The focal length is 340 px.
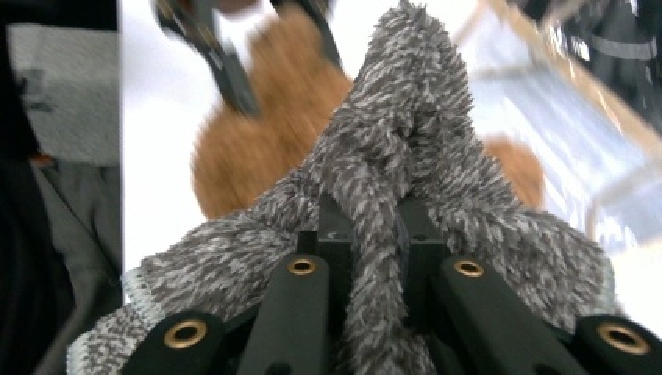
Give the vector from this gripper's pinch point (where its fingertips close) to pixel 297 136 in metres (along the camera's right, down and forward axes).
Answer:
(-0.026, -0.032, 0.061)

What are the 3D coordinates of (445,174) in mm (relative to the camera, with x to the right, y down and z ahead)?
(33, -4, 97)

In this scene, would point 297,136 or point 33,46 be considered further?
point 33,46

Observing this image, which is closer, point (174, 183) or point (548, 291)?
point (548, 291)

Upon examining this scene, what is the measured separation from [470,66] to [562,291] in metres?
0.39

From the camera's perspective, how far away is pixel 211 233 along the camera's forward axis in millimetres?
88

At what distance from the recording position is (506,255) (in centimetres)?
8.8

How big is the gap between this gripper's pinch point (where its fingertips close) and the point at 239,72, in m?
0.10

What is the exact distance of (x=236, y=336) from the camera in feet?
0.20

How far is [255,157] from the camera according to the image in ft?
0.57

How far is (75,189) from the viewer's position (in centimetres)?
36.3

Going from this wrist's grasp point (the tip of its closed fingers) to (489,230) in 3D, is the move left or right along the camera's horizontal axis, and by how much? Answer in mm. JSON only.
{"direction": "right", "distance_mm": 33}

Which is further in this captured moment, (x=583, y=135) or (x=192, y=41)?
(x=583, y=135)

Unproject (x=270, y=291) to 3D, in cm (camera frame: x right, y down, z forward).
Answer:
(-1.1, 1.9, 6.2)

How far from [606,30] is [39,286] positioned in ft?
1.99

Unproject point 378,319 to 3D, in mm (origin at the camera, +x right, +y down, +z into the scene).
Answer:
(10, 27, 69)

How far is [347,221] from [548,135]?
366mm

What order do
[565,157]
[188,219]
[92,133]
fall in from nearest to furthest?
[188,219] < [565,157] < [92,133]

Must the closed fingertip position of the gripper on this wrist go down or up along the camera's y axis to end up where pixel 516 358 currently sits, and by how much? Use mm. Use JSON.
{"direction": "down", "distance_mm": 17}

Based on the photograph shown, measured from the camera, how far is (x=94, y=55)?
1323mm

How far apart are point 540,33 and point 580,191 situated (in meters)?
0.20

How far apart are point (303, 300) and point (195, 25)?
0.15 metres

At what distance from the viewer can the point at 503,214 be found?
0.09 metres

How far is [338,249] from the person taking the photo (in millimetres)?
74

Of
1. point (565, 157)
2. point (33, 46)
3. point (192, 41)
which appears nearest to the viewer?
point (192, 41)

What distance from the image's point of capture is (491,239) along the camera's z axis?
8.8cm

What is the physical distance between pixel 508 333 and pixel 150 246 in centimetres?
23.8
